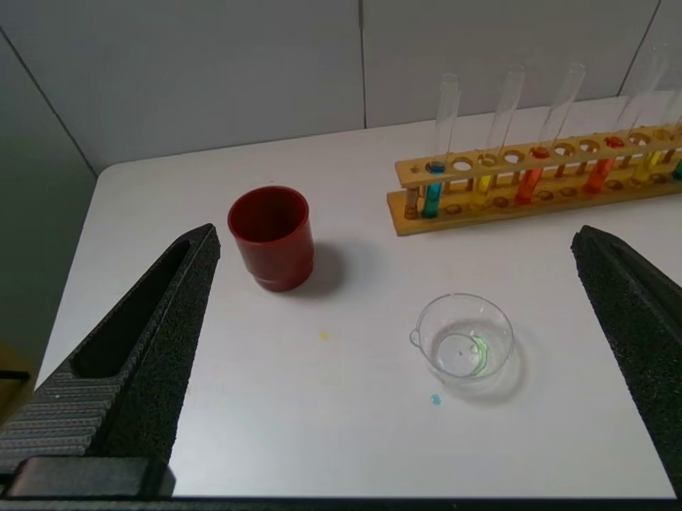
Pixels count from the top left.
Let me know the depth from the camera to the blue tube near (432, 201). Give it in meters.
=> Approx. 0.526 m
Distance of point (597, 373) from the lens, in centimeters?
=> Approx. 42.0 cm
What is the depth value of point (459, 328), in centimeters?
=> Approx. 46.0 cm
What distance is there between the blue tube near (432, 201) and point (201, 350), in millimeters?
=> Approx. 298 mm
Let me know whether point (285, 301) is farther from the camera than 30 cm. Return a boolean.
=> True
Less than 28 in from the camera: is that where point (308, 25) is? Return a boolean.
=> True
